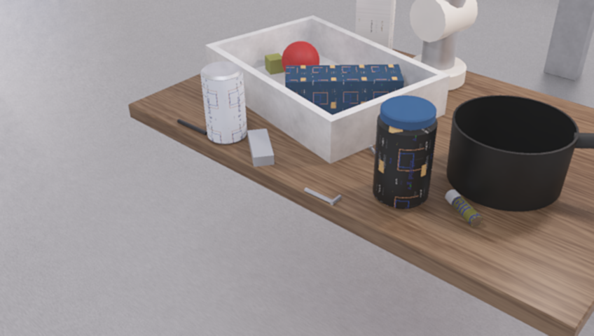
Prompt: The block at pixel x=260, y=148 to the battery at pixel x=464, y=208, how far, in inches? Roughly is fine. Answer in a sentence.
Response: In the real scene, the block at pixel x=260, y=148 and the battery at pixel x=464, y=208 are separated by 13 inches, point to point.

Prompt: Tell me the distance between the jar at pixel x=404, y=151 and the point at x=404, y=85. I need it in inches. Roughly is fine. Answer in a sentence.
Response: Taking depth into account, the jar at pixel x=404, y=151 and the point at x=404, y=85 are 14 inches apart.

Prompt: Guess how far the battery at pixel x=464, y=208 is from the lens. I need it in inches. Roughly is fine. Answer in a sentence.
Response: Seen from the camera, the battery at pixel x=464, y=208 lies at a depth of 32 inches.

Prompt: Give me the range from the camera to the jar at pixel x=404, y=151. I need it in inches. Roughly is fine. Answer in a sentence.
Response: The range from the camera to the jar at pixel x=404, y=151 is 31 inches.

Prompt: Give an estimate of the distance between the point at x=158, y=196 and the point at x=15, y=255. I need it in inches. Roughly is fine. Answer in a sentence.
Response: Measured point to point, the point at x=158, y=196 and the point at x=15, y=255 are 20 inches apart.

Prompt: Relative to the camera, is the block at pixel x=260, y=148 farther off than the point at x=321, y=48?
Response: No

